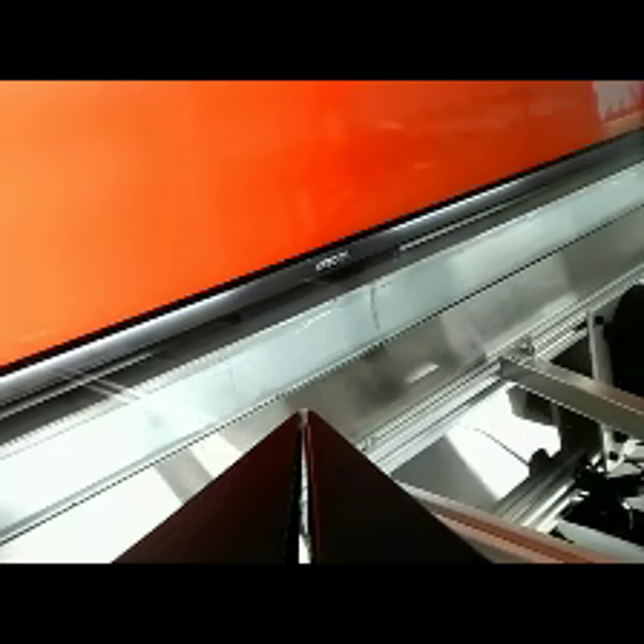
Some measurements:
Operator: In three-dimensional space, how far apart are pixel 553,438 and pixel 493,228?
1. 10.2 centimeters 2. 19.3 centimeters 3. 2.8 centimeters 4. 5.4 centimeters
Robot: 2
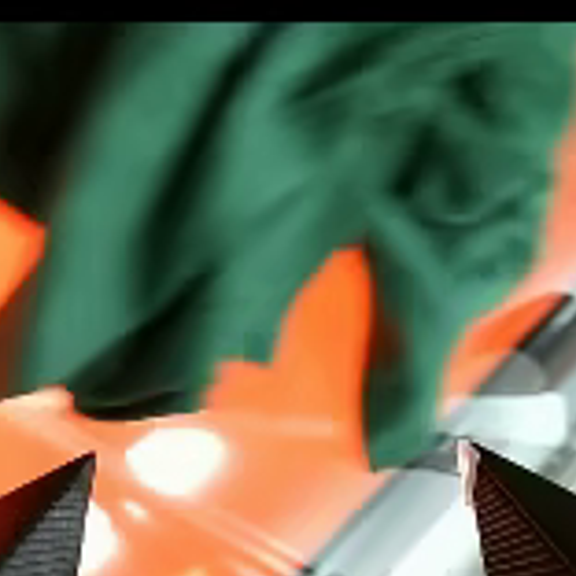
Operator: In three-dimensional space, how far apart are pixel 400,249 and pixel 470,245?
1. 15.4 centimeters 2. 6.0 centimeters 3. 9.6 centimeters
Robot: 2
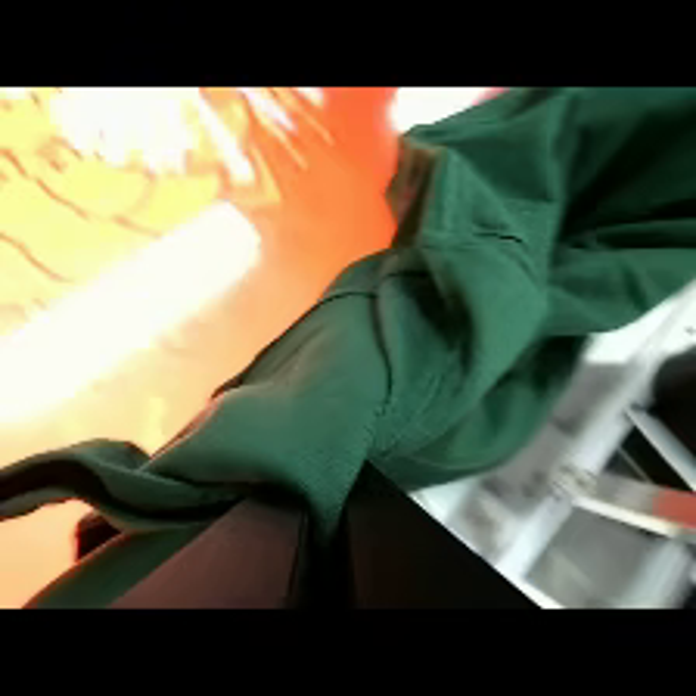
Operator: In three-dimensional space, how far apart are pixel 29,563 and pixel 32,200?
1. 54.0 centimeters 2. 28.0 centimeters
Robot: 2
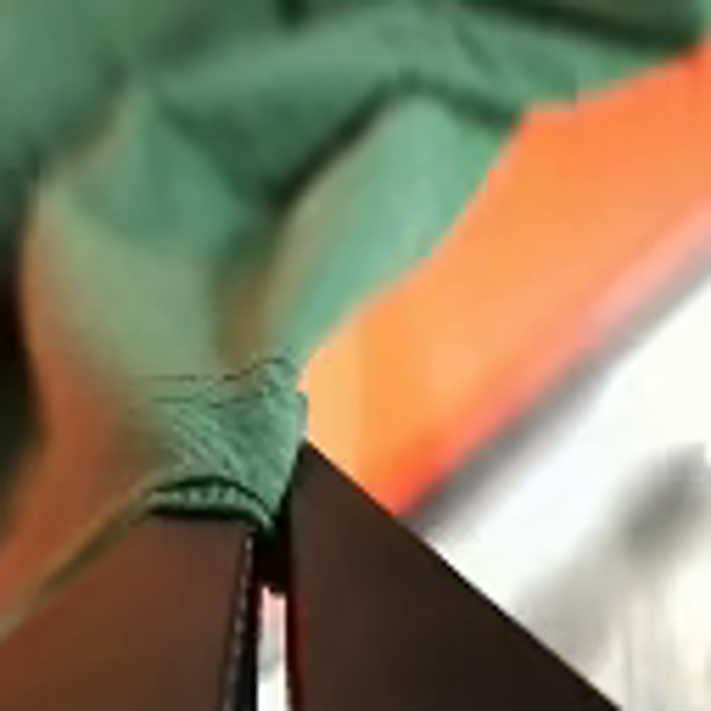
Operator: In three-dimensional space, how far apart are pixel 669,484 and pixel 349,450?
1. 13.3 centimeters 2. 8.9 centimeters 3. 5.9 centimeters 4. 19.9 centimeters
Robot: 4
